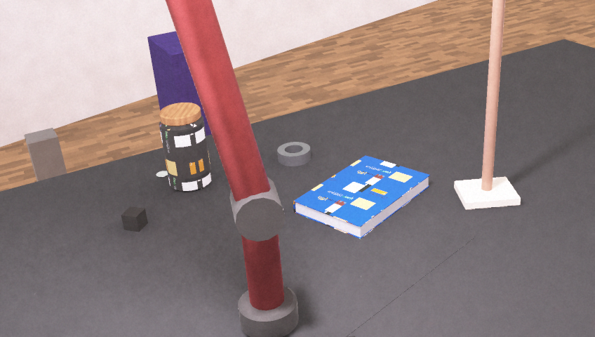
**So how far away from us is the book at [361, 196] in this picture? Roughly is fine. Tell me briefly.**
Approximately 1026 mm.

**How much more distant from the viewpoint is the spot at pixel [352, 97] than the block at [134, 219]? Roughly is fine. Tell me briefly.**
Depth difference is 423 mm.

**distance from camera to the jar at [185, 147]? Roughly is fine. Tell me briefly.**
Depth: 1074 mm.

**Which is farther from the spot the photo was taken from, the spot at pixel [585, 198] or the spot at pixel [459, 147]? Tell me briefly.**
The spot at pixel [459, 147] is deeper.

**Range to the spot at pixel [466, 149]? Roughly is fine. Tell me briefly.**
Depth: 1186 mm.

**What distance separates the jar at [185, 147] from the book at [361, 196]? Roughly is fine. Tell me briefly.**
It comes to 286 mm.

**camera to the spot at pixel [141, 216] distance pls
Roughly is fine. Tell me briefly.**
It's roughly 1021 mm from the lens.

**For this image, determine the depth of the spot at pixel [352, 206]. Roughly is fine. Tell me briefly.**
Looks like 1003 mm.

